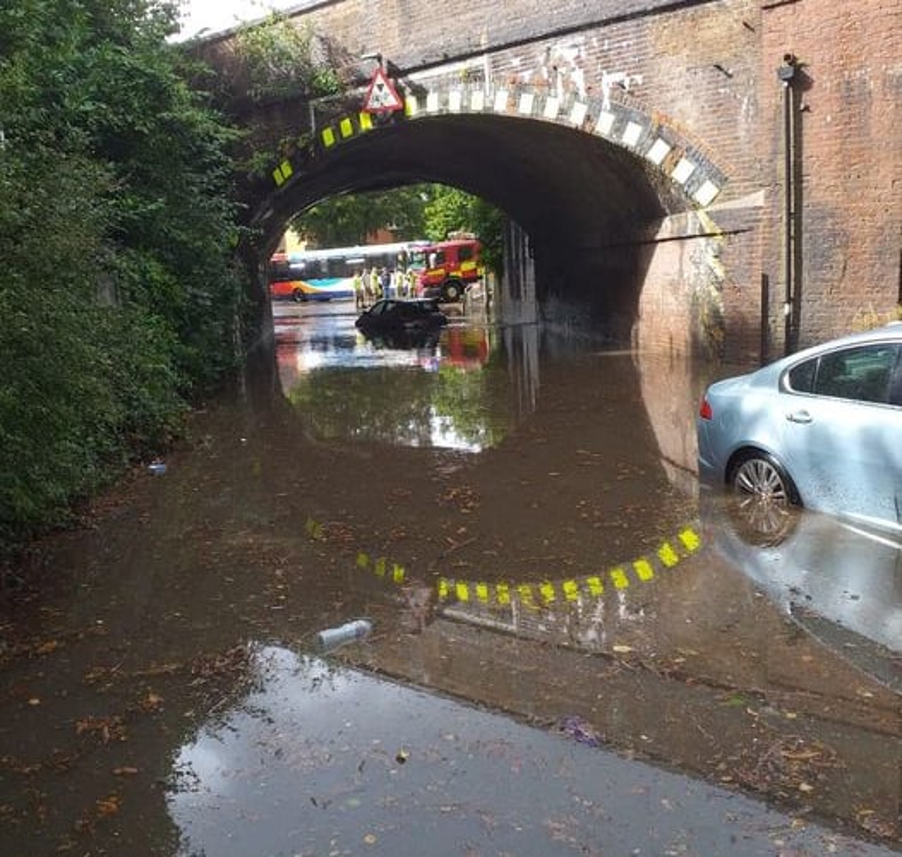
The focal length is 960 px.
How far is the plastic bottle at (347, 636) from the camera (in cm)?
521.1
